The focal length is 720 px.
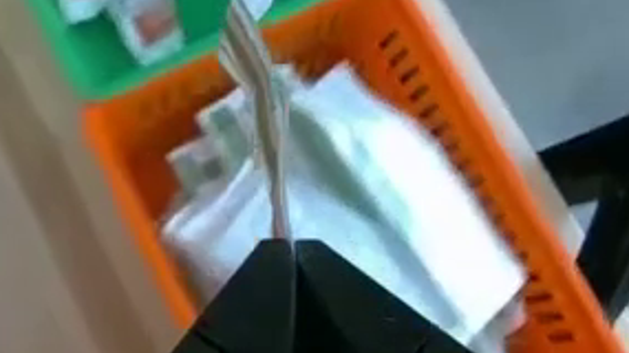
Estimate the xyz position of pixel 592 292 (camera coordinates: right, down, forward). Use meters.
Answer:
(0.091, 0.038, 0.252)

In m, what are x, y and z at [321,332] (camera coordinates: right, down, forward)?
(0.000, 0.018, 0.083)

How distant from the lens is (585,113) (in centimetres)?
130.1

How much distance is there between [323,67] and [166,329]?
110 millimetres

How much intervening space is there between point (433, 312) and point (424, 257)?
0.016 metres

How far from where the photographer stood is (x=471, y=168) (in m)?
0.239

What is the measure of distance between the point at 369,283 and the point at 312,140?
138 millimetres

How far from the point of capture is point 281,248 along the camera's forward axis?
10.3 cm

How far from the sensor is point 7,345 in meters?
0.235

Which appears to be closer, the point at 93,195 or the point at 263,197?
the point at 263,197

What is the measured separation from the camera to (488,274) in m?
0.222

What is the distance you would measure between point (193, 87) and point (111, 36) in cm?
5.2

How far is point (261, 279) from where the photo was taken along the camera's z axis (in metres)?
0.090

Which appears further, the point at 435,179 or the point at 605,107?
the point at 605,107

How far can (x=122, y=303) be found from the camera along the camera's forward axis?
247 millimetres

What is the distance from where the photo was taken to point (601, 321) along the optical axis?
22.8cm

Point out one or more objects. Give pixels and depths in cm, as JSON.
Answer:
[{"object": "orange basket", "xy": [398, 208], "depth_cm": 22.0}]

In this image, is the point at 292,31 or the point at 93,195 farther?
the point at 93,195
